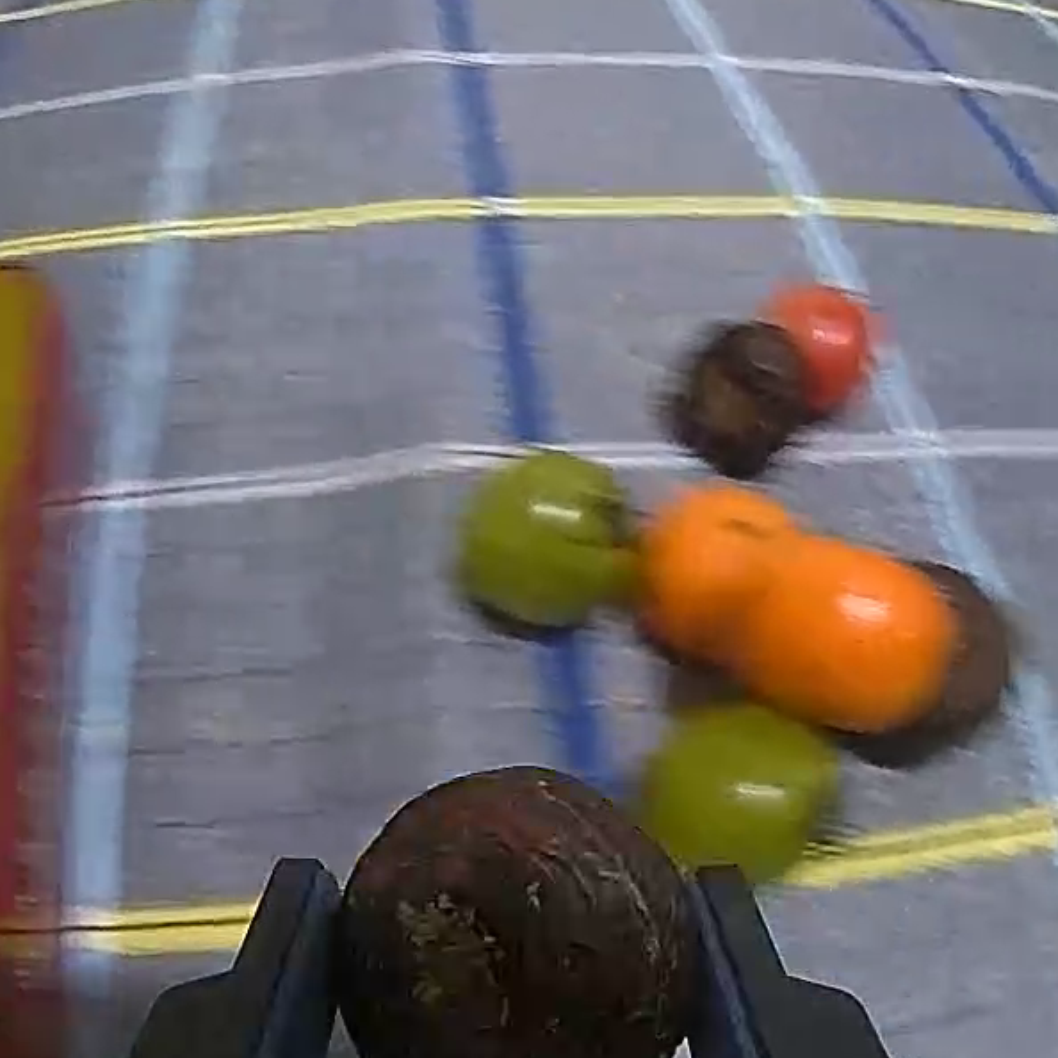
(1) I want the one farther from the camera, the green tomato at (544, 531) or the orange at (850, 634). Tell me briefly.
Solution: The green tomato is more distant.
(2) Does a 5.1 cm opening suffice to grasp the green tomato at (544, 531) across its width? Write 1 for yes and 0 for no.
Solution: 1
(3) Based on this photo, what's the distance between the green tomato at (544, 531) and the orange at (850, 634)? Tell me briefly.
Solution: The distance is about 6.5 cm.
